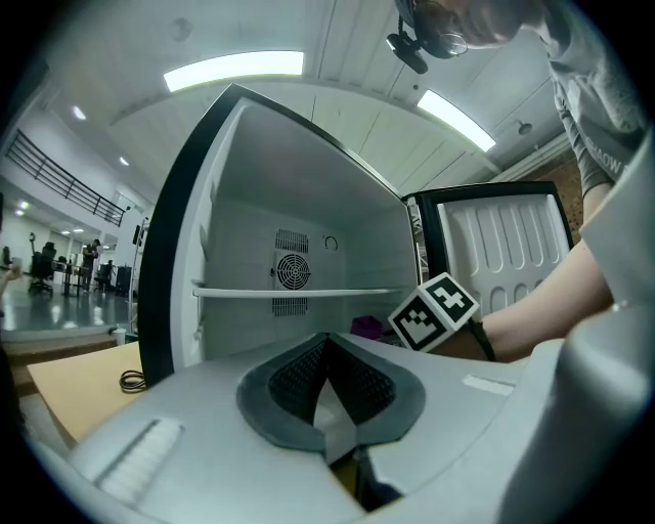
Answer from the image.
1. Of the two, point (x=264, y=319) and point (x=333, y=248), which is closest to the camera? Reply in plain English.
That's point (x=264, y=319).
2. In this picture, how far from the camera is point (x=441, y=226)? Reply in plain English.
Around 277 millimetres.
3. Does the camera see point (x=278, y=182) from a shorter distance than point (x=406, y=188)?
Yes.
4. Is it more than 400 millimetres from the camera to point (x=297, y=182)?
No.
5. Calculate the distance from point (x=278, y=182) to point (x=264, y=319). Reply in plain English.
267 millimetres or so.
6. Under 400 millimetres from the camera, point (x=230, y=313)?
Yes.
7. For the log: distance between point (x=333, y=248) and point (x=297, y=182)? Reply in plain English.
Approximately 228 millimetres.
